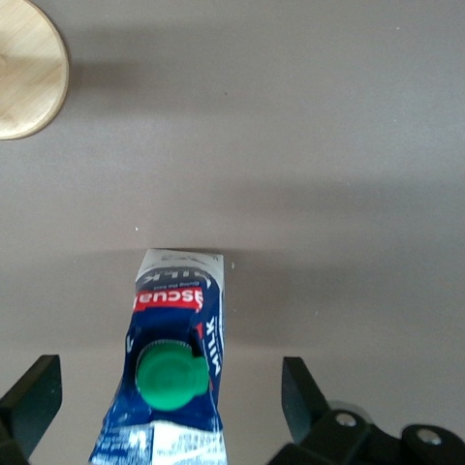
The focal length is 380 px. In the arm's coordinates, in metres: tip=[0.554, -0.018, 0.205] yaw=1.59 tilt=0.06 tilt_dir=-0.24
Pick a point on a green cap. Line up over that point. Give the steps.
Green cap: at (170, 375)
Spot straight below the gripper: (174, 360)
Error right in the image ≈ -0.002 m
Error up in the image ≈ -0.008 m
Image right, in the arm's axes = (cos(yaw), sin(yaw)) = (cos(1.59), sin(1.59)) = (-0.019, 1.000)
Image up, in the arm's axes = (-sin(yaw), cos(yaw)) = (-1.000, -0.019)
Move = error right × image right + error up × image up = -0.002 × (-0.019, 1.000) + (-0.008) × (-1.000, -0.019) = (0.008, -0.002) m
New position = tip + move = (0.554, -0.018) + (0.008, -0.002) = (0.562, -0.020) m
Length of the move = √(0.008² + (-0.002)²) = 0.008 m
Lined up before moving (within 0.02 m)? 0.008 < 0.02, so yes
